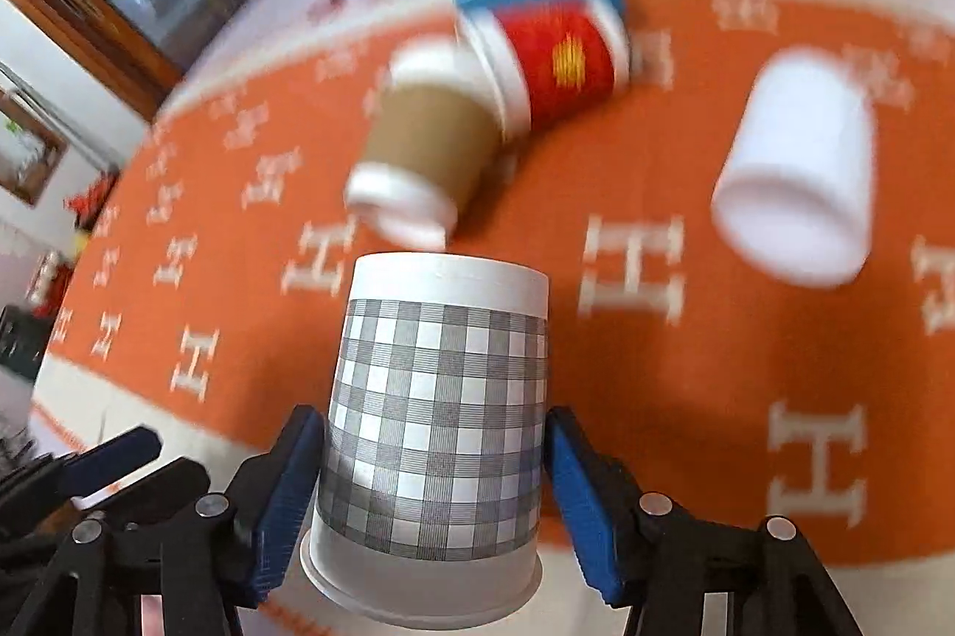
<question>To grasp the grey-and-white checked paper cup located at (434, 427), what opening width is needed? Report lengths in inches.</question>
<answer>1.9 in.</answer>
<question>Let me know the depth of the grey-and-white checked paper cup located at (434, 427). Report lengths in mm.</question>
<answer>84 mm.</answer>
